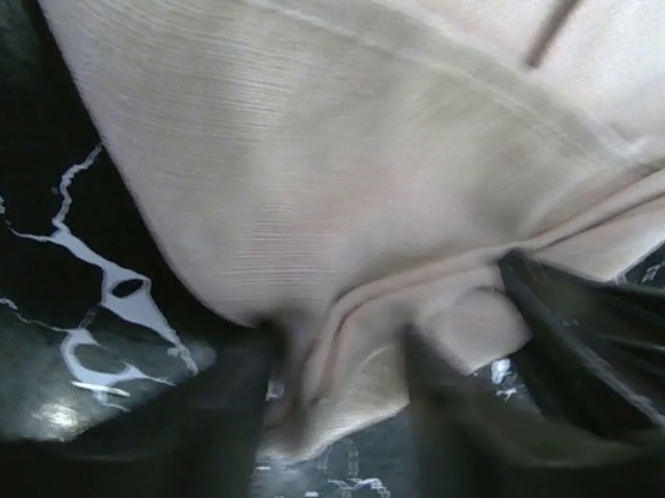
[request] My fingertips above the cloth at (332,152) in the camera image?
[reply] No.
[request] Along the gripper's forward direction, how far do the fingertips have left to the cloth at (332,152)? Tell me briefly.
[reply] About 2.2 centimeters along the axis.
